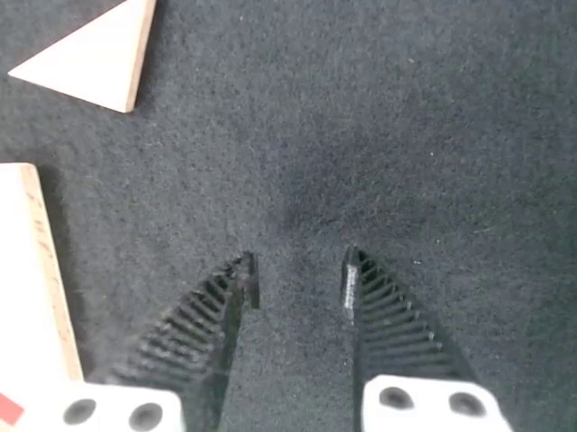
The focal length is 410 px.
- farther from camera (the wood triangle at column 95, row 58 vs the spot at pixel column 508, row 352): the spot at pixel column 508, row 352
- the spot at pixel column 346, row 32 depth: 115 millimetres
- front-most of the spot at pixel column 134, row 58, the spot at pixel column 528, row 349: the spot at pixel column 134, row 58
- d(the wood triangle at column 95, row 58, the spot at pixel column 528, row 349): 162 millimetres
- camera-to-spot at pixel column 155, row 288 distance: 140 millimetres
- the spot at pixel column 166, row 92 depth estimate: 123 millimetres
